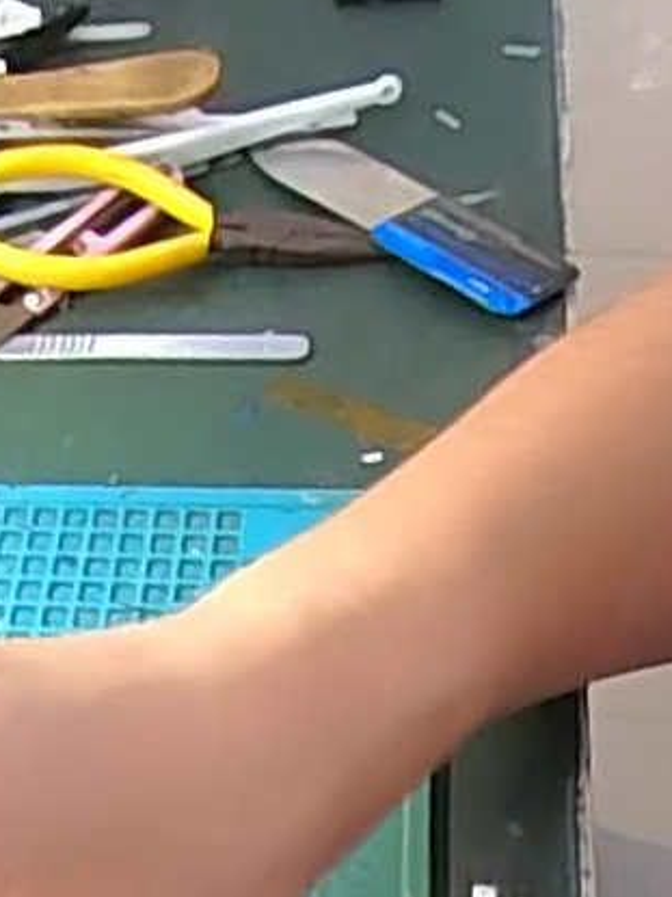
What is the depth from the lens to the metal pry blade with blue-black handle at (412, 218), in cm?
42.9
